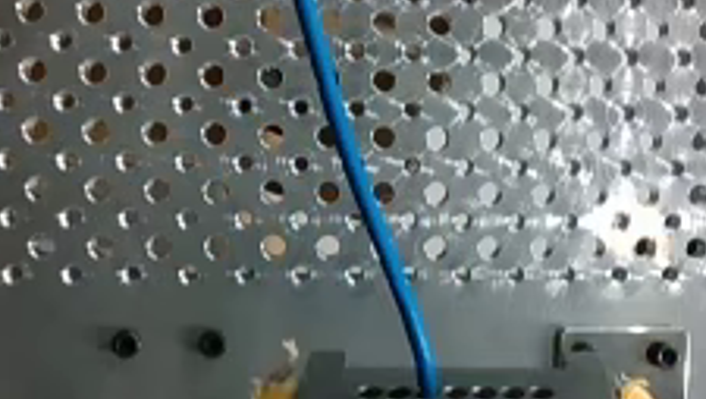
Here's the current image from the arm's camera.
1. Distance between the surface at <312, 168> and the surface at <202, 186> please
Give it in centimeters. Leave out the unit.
3.9
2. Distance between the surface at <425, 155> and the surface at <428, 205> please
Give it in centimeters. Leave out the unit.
1.8
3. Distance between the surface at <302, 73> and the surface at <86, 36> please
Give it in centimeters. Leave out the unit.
7.4
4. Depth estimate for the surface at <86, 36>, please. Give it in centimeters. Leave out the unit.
34.1
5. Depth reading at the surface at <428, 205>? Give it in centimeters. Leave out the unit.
34.7
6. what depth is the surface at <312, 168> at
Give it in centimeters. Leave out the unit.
34.5
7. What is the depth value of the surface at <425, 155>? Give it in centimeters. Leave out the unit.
34.6
